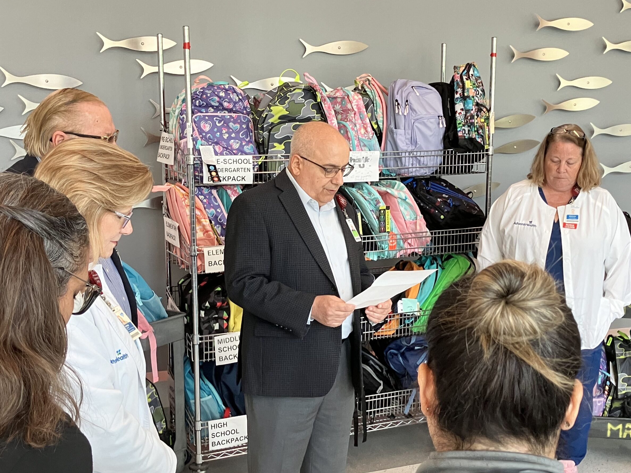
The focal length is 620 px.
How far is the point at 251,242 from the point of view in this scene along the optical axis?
2.24 m

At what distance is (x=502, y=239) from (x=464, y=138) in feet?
2.12

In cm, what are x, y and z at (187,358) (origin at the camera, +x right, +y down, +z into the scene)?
(-67, 64, 323)

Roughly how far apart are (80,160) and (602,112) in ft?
13.2

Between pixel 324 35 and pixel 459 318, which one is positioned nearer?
pixel 459 318

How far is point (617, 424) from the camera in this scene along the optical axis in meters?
3.34

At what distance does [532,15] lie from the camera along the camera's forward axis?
4.26 m

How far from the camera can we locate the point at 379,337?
11.4ft

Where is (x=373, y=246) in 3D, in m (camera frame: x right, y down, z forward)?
(0.31, 0.05, 3.26)

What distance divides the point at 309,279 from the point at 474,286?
119 cm

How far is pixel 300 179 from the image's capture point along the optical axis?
2.35 meters

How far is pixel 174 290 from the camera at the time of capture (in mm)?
3719

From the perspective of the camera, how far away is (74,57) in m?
3.47

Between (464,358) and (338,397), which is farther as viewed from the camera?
(338,397)

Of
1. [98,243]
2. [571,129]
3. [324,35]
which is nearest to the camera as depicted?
[98,243]

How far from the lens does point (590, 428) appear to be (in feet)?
11.0

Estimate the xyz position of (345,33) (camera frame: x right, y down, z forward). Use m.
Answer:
(0.19, -1.30, 3.96)

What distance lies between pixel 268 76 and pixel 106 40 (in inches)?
37.8

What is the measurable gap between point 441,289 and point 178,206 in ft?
5.02

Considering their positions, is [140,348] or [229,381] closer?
[140,348]

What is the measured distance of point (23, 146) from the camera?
3.43 m

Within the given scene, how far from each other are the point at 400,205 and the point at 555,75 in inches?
74.6

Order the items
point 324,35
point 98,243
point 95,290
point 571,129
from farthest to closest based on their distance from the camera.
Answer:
point 324,35
point 571,129
point 98,243
point 95,290
